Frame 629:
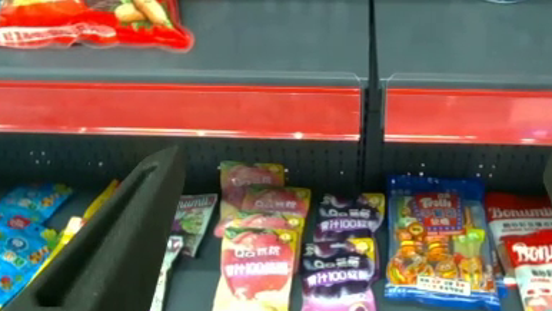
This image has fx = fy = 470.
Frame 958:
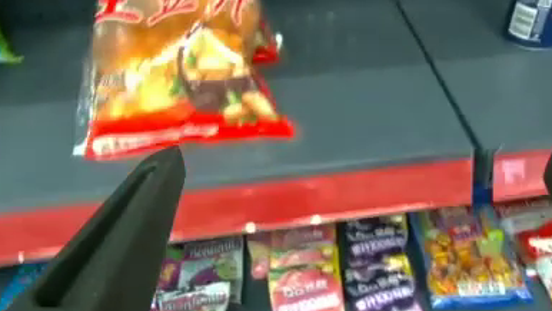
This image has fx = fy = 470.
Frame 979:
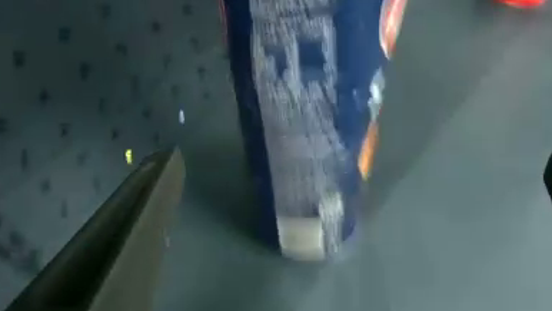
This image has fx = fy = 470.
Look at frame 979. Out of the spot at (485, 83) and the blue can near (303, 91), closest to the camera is the blue can near (303, 91).
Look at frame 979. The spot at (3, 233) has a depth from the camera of 0.286 m.
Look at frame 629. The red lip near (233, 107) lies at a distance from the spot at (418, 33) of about 0.171 m.
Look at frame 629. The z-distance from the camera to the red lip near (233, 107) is 0.368 m.
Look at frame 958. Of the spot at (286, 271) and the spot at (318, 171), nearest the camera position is the spot at (318, 171).
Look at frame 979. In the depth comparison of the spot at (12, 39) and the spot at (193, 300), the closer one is the spot at (12, 39).
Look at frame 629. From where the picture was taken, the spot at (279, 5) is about 0.463 m away.
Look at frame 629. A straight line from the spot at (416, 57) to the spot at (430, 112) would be 0.053 m long.
